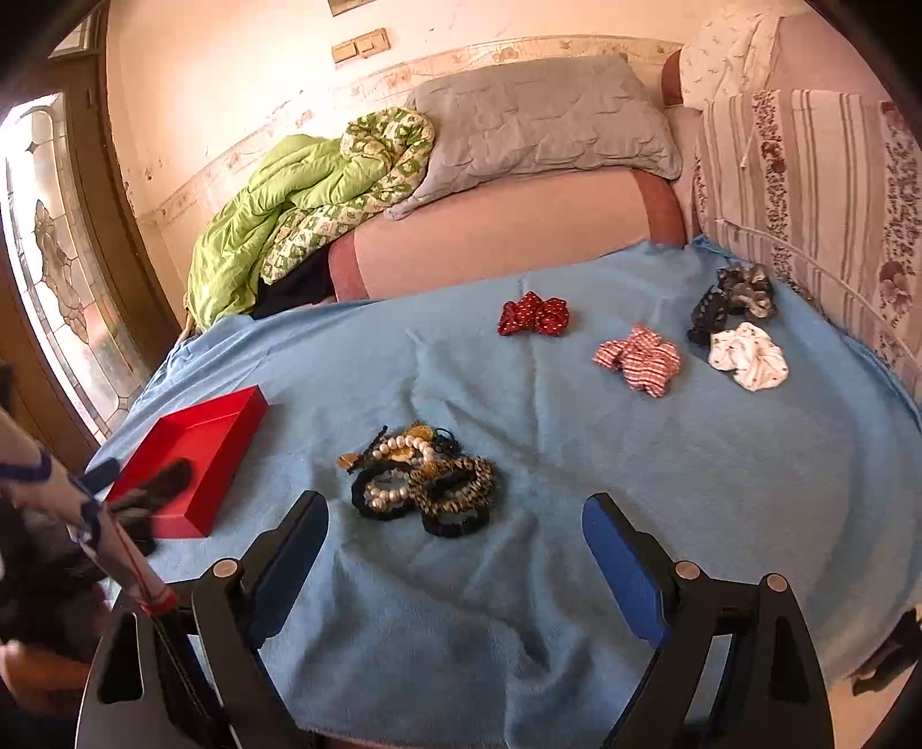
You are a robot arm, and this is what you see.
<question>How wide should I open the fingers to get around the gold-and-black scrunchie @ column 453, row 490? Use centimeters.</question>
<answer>Maybe 5.4 centimeters.</answer>
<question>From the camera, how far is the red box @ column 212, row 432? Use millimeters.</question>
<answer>431 millimeters from the camera.</answer>
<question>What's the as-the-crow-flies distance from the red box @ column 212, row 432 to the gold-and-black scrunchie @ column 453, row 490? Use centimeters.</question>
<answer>39.4 centimeters or so.</answer>
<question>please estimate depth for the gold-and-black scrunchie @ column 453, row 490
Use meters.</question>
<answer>I'd estimate 0.262 meters.</answer>
